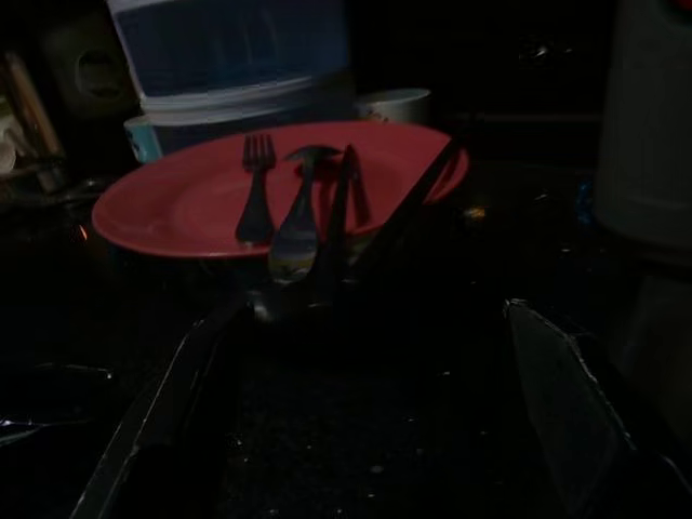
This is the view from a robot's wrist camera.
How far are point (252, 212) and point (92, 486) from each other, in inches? 7.4 inches
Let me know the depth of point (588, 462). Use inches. 2.8 inches
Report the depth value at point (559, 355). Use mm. 83 millimeters
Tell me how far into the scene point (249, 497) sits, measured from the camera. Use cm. 15.8 centimeters
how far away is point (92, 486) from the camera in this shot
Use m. 0.060 meters
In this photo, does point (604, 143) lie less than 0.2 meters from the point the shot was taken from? no
